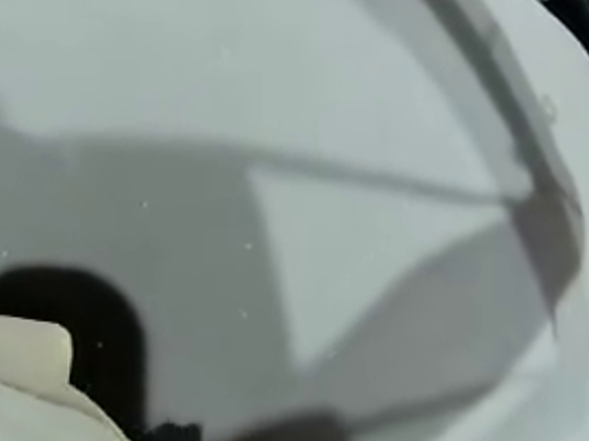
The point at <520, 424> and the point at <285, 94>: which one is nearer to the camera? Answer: The point at <285, 94>
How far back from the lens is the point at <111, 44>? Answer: 6.3 inches
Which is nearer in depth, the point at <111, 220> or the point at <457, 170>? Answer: The point at <111, 220>
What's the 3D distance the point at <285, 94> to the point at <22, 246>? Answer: 5.1 inches
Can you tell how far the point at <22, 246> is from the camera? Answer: 5.2 inches
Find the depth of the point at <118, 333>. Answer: 5.8 inches
